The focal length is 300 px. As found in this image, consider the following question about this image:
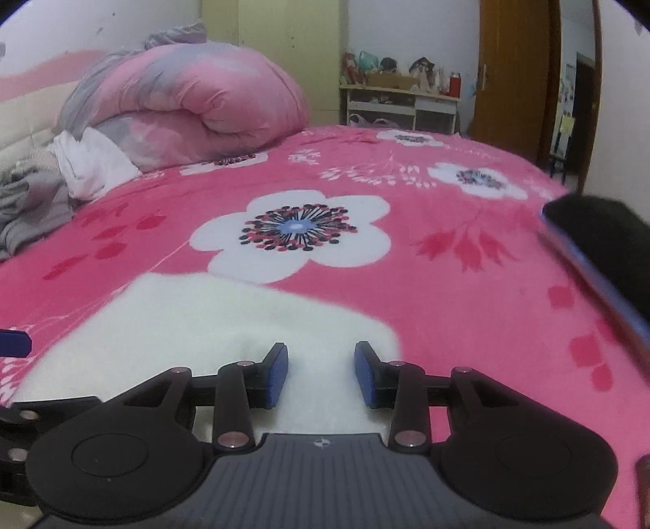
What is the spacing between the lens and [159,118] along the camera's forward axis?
0.61 meters

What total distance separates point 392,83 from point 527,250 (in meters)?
1.90

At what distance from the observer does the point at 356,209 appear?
41.4cm

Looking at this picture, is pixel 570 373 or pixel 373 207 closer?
pixel 570 373

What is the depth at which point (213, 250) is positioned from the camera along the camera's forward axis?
338mm

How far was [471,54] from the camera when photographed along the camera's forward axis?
5.329ft

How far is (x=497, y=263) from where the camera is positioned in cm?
31.3

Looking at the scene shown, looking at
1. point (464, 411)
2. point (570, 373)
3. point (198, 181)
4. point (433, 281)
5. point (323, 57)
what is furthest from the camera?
point (323, 57)

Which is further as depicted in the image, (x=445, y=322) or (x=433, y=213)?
(x=433, y=213)

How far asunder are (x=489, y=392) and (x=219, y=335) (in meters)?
0.13

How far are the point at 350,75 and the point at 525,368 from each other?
217.9cm

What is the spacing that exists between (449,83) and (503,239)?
75.69 inches

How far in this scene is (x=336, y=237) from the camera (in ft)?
1.17

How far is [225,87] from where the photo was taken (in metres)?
0.55

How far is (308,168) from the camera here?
1.886 ft

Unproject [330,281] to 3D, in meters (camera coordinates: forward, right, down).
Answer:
(0.284, 0.008, 0.002)

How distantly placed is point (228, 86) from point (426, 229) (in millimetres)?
532

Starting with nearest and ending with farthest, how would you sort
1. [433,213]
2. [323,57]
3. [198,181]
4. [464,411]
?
1. [464,411]
2. [433,213]
3. [198,181]
4. [323,57]

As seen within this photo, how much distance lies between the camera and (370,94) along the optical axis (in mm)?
1789

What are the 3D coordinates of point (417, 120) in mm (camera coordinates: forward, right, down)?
(1810, 651, -1088)

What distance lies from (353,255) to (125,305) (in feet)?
0.75

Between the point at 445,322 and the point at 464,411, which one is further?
the point at 445,322

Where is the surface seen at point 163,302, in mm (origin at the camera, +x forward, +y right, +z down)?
(175, -101, 15)
